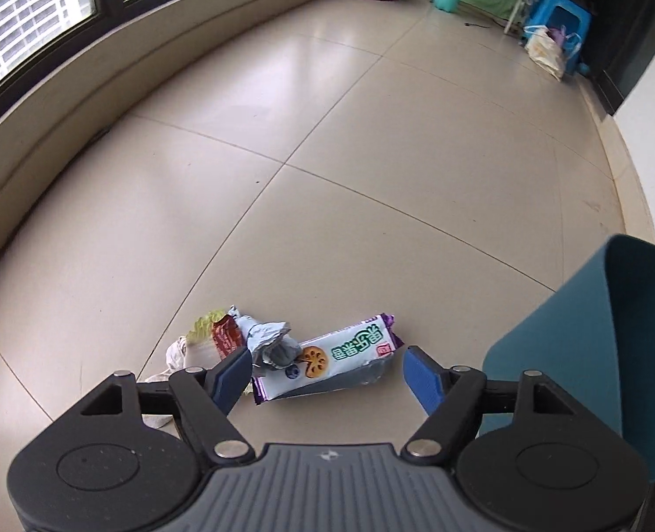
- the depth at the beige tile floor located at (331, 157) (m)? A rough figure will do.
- The beige tile floor located at (331, 157) sits about 0.58 m away.
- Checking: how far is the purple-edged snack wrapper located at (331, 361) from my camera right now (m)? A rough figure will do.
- That's 0.36 m.
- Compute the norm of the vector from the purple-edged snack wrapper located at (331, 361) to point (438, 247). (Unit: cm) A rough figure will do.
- It comes to 26 cm.
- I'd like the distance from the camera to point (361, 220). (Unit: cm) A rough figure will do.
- Its depth is about 51 cm.
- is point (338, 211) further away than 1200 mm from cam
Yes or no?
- No
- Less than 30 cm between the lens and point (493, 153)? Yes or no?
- No
